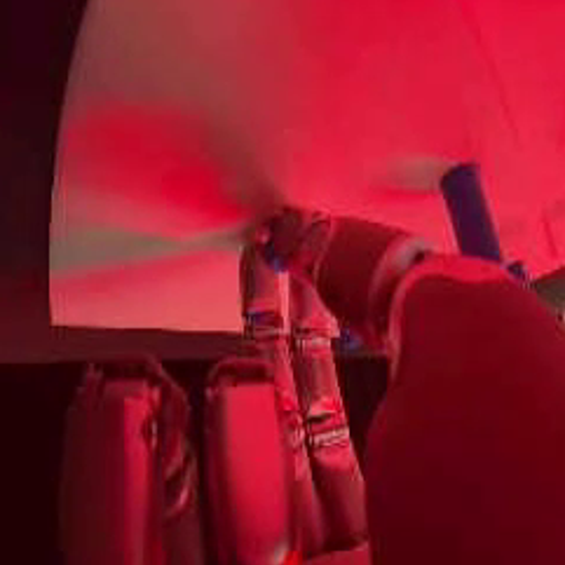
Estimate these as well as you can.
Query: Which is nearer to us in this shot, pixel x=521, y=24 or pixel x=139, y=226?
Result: That would be pixel x=521, y=24.
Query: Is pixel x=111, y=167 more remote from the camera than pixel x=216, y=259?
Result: nope
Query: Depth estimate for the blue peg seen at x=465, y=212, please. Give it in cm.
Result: The camera is 10.3 centimeters from the blue peg seen at x=465, y=212.
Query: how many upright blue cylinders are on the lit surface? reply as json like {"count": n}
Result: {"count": 1}
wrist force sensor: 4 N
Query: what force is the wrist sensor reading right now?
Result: 4 N
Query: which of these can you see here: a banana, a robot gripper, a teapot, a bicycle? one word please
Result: gripper
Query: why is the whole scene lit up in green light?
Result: it's actually mostly red light, not green.
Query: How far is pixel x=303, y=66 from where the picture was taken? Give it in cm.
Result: Looks like 8.7 centimeters.
